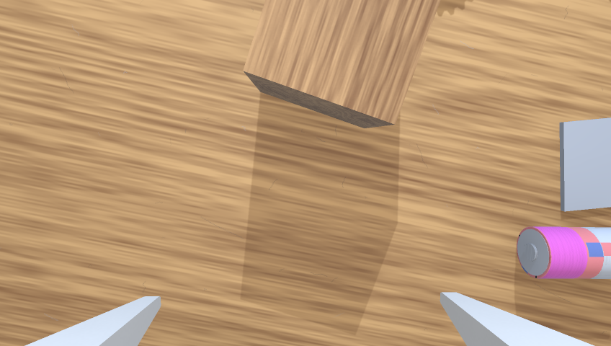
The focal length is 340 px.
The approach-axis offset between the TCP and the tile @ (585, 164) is six centimetres.
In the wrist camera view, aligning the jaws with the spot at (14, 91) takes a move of fifteen centimetres to the left and eight centimetres up.
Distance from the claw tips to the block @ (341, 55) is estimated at nine centimetres.
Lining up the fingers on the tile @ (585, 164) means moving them fifteen centimetres to the right and four centimetres up.
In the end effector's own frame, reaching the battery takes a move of thirteen centimetres to the right, zero centimetres up and four centimetres forward.
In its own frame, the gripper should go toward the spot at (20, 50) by fourteen centimetres to the left and ten centimetres up.
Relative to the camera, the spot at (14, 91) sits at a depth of seventeen centimetres.
